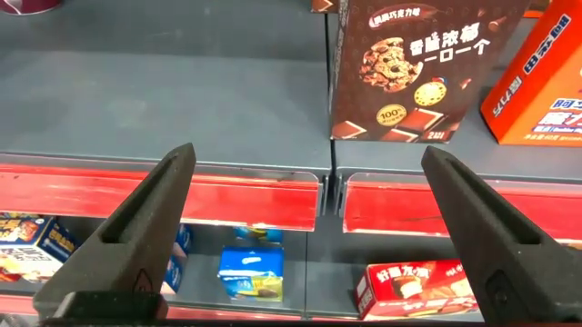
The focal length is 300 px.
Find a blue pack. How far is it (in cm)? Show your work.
Position in the image: (251, 264)
Opposite edges: (218, 272), (282, 274)
Size in pixels = √((282 - 218)² + (274 - 272)²) = 64 px
True size ≈ 9.7 cm
Distance from the camera = focal length · true size / size in pixels = 300 · 9.7 / 64 = 45.5 cm
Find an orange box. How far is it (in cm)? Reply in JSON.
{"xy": [532, 104], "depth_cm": 19.6}
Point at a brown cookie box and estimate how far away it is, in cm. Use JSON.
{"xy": [453, 32], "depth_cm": 16.2}
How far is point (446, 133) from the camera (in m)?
0.219
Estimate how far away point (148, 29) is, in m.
0.338
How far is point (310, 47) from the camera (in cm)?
31.4
